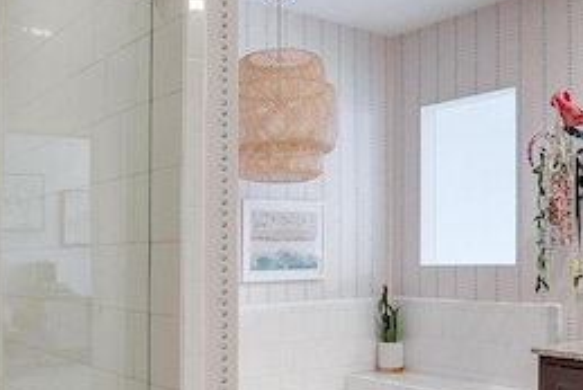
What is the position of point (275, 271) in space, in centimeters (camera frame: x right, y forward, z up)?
(-9, 367, -40)

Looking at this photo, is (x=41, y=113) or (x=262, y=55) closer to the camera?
(x=41, y=113)

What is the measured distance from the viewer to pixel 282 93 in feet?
10.1

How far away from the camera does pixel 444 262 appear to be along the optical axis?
400cm

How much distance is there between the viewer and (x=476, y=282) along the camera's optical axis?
3804mm

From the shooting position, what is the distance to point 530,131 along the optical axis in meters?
3.68

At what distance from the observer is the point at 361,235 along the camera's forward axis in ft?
13.4

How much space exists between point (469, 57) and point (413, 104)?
406 mm

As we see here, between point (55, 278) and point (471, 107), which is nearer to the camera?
point (55, 278)

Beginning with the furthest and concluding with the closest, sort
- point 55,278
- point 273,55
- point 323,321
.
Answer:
point 323,321 → point 273,55 → point 55,278

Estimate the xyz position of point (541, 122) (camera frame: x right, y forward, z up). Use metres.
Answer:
(1.20, 3.63, 0.33)

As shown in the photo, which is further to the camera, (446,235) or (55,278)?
(446,235)

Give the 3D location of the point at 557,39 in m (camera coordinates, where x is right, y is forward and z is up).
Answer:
(1.24, 3.60, 0.72)

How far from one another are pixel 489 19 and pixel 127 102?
2.75 metres

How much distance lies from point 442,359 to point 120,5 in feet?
9.33

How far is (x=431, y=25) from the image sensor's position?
4169 mm

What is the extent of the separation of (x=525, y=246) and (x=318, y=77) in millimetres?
1375

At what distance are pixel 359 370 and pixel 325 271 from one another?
59 centimetres

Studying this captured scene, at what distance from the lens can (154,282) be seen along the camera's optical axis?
156 cm

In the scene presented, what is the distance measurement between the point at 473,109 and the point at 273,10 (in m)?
1.20

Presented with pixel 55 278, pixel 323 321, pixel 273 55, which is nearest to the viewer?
pixel 55 278

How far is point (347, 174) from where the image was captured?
13.3 ft

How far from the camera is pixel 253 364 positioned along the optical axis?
3.49 m
